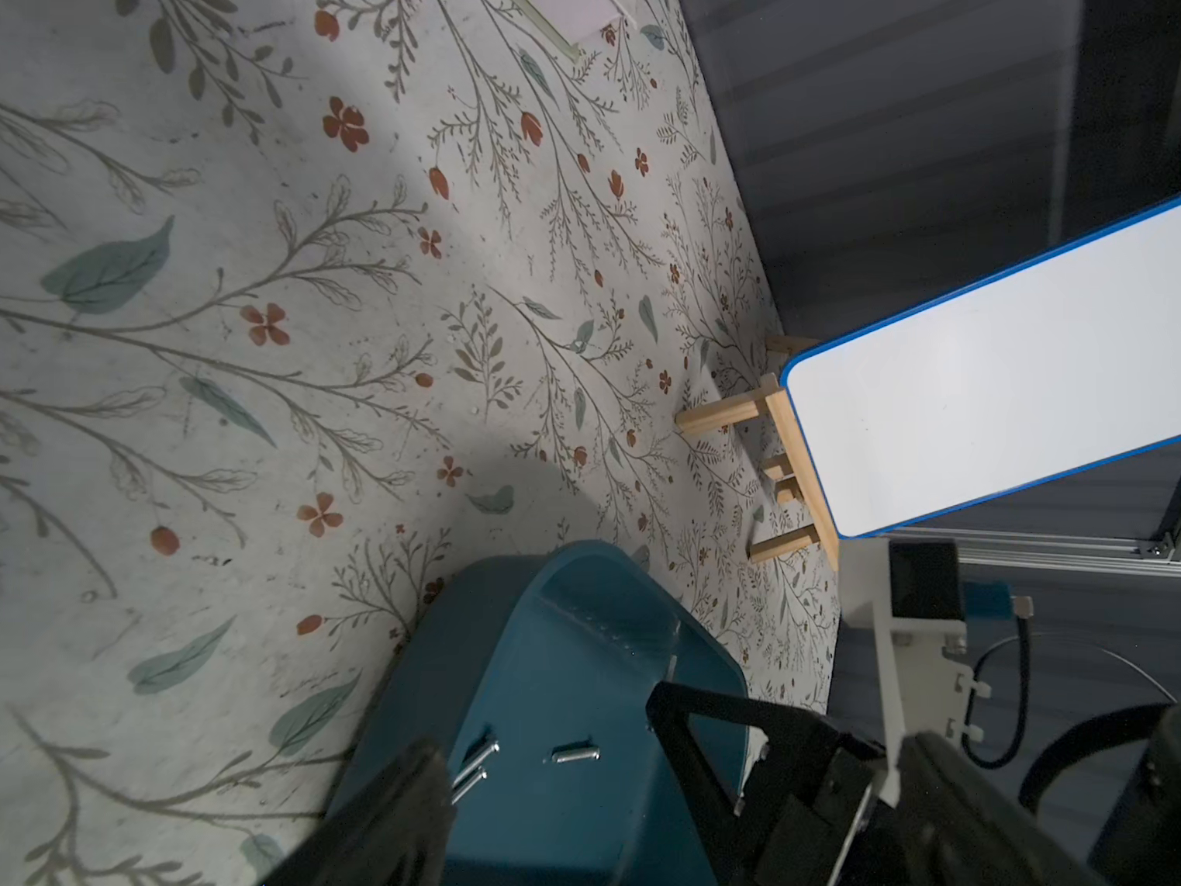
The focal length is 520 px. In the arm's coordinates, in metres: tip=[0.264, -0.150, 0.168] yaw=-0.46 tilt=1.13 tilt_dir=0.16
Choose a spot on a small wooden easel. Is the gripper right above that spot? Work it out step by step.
Small wooden easel: at (765, 402)
Where the gripper would land: (263, 651)
Offset right in the image: about 0.256 m
Offset up in the image: about 0.112 m
Image right, in the arm's axes = (cos(yaw), sin(yaw)) = (cos(-0.46), sin(-0.46)) = (0.896, -0.444)
Image up, in the arm's axes = (-sin(yaw), cos(yaw)) = (0.444, 0.896)
Move = offset right * image right + offset up * image up = 0.256 * (0.896, -0.444) + 0.112 * (0.444, 0.896) = (0.279, -0.013) m
Goal = tip + move = (0.264, -0.150) + (0.279, -0.013) = (0.543, -0.163) m
Length of the move = sqrt(0.279^2 + (-0.013)^2) = 0.279 m
Lined up (within 0.02 m)? 0.279 >= 0.02, so no
